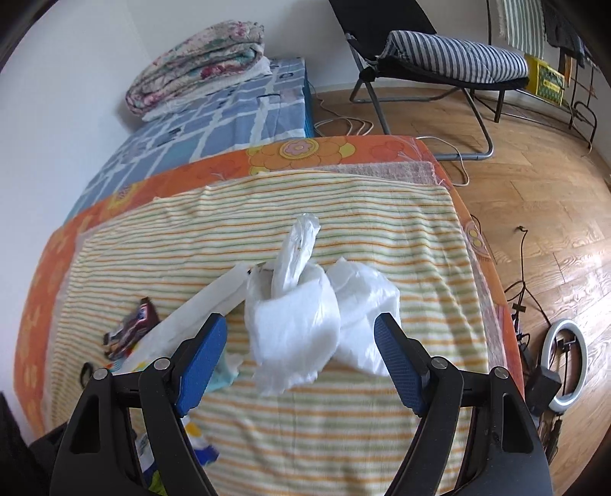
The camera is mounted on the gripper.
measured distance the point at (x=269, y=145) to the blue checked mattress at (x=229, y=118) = 28 centimeters
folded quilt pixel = (x=198, y=69)
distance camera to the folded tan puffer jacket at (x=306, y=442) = no folded tan puffer jacket in view
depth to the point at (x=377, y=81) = 119 centimeters
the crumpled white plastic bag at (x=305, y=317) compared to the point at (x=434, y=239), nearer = the crumpled white plastic bag at (x=305, y=317)
